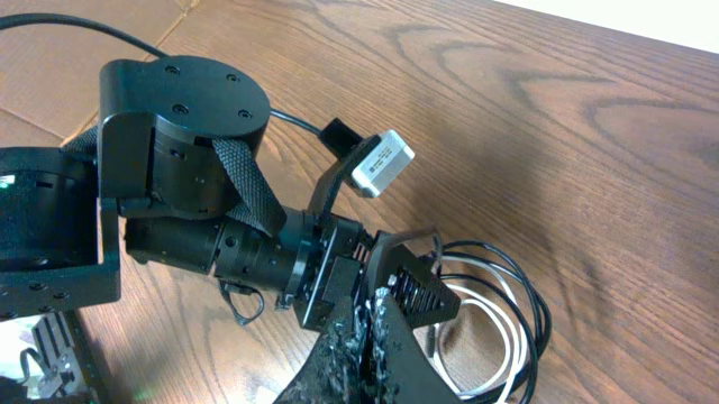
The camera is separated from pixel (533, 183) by 37.7 cm.
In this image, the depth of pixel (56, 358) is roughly 51.1 cm.
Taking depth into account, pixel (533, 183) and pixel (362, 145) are 22.6 cm apart.
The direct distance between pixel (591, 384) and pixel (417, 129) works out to 31.2 cm.
